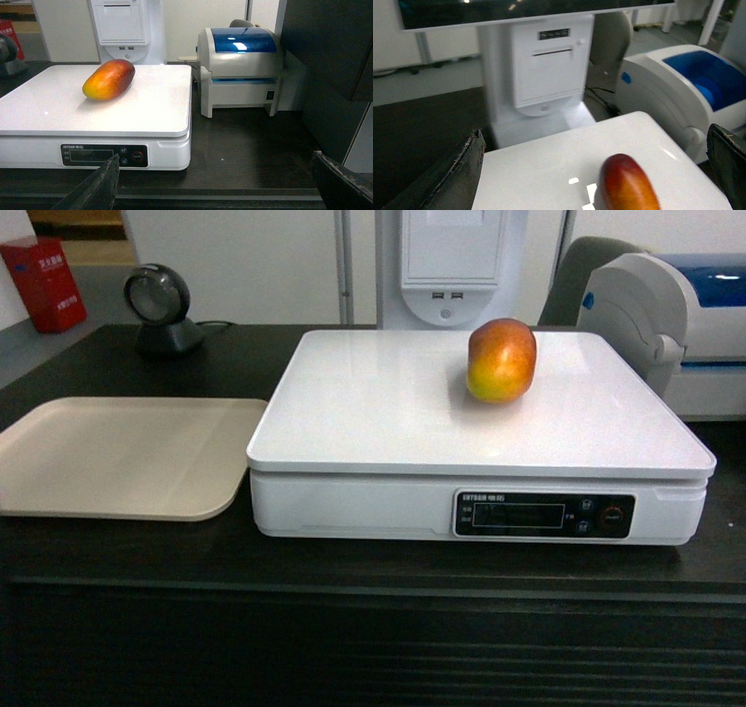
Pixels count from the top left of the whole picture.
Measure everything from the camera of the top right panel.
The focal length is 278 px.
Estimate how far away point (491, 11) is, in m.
0.316
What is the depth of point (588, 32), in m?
0.428
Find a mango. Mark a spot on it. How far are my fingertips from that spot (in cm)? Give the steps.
Where the fingertips would meet: at (593, 133), depth ≈ 10.0 cm
Mango: at (630, 197), depth ≈ 31.1 cm
Forward = object depth − fingertip depth = 31.1 − 10.0 = 21.1 cm
Right of the fingertips ≈ 6.0 cm
Down from the fingertips ≈ 12.1 cm
Total distance = √(forward² + right² + down²) = √(21.1² + 6.0² + 12.1²) = 25.1 cm
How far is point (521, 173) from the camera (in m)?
0.389
